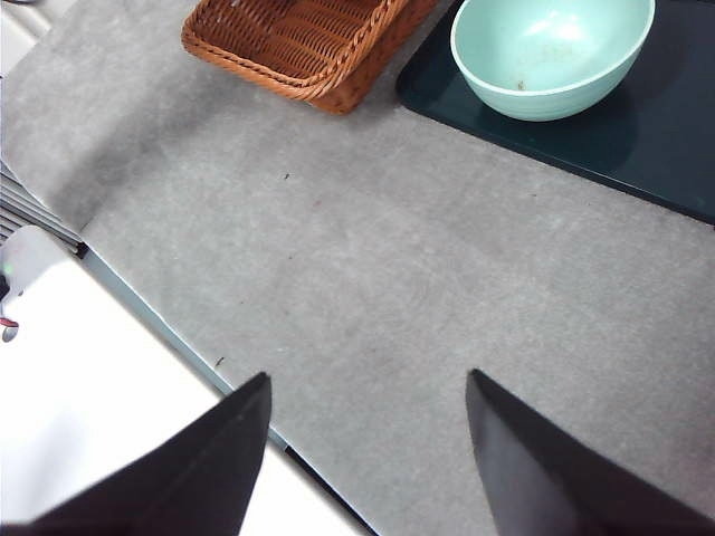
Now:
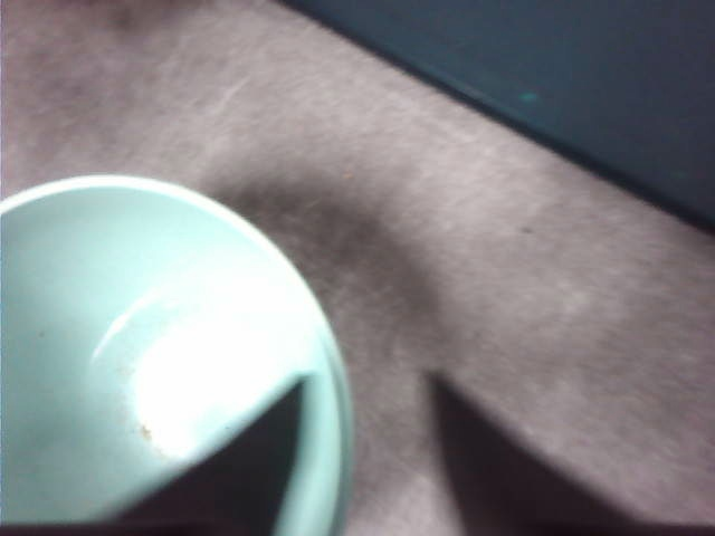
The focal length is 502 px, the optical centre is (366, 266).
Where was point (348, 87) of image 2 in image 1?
[452, 143]
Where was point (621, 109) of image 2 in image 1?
[576, 142]
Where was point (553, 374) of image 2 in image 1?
[545, 254]
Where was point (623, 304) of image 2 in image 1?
[579, 222]
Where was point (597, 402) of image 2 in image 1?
[566, 264]
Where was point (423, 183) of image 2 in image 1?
[486, 179]
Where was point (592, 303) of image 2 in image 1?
[564, 222]
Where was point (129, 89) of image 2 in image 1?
[354, 151]
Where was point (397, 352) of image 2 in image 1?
[470, 249]
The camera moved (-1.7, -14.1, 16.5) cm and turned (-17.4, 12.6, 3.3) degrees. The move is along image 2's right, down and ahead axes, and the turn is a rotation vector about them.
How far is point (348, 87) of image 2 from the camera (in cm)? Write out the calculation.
In image 1: (452, 143)
Lens distortion: small
With the camera's turn undone = (452, 143) rotated by (17.4, -12.6, -3.3) degrees = (331, -37)
Disparity in y = -37 − 87 = -124 px
Pixels from centre = -37 − 266 = -303 px
Depth = (focal length × move down − pixels from centre × move ahead) / disparity = (502 × (-14.1) − (-303) × 16.5) / (-124) = (-7078.2 − (-4999.5)) / (-124) = -2078.7 / (-124) = 16.8 cm
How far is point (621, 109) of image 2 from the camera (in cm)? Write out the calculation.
In image 1: (576, 142)
Lens distortion: small
With the camera's turn undone = (576, 142) rotated by (17.4, -12.6, -3.3) degrees = (461, -34)
Disparity in x = 461 − 621 = -160 px
Pixels from centre = 461 − 366 = 95 px
Depth = (focal length × move right − pixels from centre × move ahead) / disparity = (502 × (-1.7) − 95 × 16.5) / (-160) = (-853.4 − 1567.5) / (-160) = -2420.9 / (-160) = 15.1 cm
